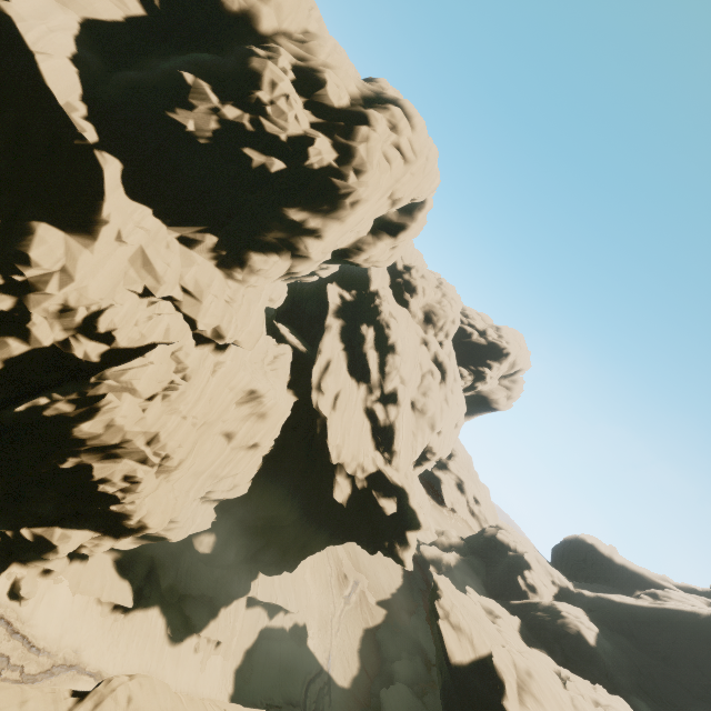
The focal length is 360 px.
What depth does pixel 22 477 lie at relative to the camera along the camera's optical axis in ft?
58.9

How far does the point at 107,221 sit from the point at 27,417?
9.31 metres

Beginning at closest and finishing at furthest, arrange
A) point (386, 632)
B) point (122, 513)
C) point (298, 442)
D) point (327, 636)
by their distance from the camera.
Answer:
point (122, 513) → point (298, 442) → point (327, 636) → point (386, 632)

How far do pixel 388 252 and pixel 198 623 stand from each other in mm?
35795

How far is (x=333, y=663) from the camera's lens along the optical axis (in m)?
44.4

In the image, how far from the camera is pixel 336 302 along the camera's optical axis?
4316 cm

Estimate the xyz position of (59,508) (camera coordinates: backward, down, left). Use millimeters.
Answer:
(-19672, 8453, 16383)

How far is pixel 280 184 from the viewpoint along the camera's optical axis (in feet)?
64.4

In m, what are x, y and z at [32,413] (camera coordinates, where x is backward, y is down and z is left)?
(-15.14, 2.48, 13.74)

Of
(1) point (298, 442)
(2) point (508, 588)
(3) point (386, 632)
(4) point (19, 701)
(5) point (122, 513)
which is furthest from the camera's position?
(2) point (508, 588)

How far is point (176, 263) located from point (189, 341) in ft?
13.8

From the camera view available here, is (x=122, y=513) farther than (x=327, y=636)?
No

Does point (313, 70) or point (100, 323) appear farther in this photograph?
point (313, 70)

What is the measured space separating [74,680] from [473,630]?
35367mm

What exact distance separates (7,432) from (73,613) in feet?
52.4

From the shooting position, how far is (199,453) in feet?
73.2

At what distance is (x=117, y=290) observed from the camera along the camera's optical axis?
1688 cm

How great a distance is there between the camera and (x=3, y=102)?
16172mm

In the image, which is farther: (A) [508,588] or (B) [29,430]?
(A) [508,588]

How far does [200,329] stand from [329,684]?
151 ft

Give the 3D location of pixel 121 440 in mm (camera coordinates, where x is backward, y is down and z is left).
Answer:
(-17469, 4176, 11491)

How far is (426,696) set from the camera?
1731 inches

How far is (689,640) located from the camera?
5069 cm
